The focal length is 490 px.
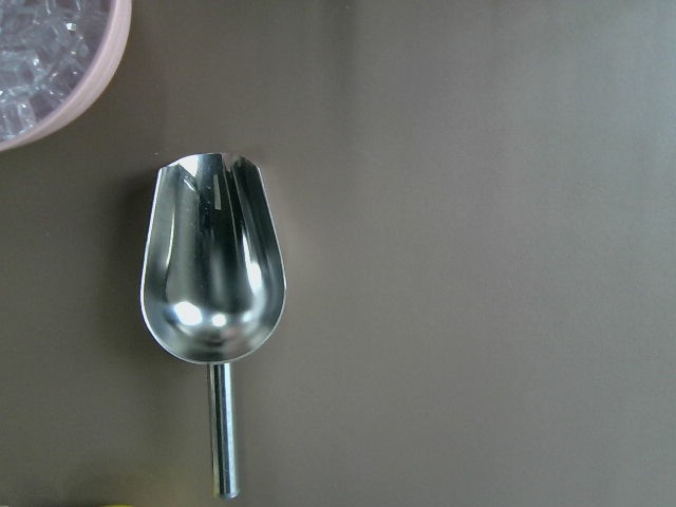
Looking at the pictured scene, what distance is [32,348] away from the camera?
1.213ft

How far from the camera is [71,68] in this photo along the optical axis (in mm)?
285

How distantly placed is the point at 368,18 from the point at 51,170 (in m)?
0.255

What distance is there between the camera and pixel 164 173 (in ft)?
1.106

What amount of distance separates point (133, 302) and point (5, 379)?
11.5 centimetres

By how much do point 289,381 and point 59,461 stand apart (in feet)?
0.626

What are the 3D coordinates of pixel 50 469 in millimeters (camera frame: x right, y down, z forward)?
(-228, 171, 383)

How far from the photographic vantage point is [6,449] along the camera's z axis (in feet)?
1.242

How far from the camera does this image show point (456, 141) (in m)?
0.371

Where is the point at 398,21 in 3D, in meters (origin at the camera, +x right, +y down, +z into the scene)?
(0.043, -0.168, 0.356)

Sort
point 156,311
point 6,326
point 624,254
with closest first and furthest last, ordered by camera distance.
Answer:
point 156,311 → point 6,326 → point 624,254

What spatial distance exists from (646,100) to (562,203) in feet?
0.332

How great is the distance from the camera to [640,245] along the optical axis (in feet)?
1.286

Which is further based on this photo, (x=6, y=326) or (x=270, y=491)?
(x=270, y=491)

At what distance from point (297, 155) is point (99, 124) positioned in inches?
5.63

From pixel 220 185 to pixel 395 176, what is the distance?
0.427 ft

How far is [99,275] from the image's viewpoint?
366 mm

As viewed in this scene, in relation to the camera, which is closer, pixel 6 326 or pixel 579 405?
pixel 6 326

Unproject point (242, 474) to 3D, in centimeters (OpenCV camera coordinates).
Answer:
(-7.8, 18.0, 39.5)

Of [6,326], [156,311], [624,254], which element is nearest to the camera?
[156,311]

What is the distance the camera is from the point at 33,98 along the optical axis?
0.925 ft

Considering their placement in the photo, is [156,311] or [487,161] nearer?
[156,311]

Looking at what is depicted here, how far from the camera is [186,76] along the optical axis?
35.1cm
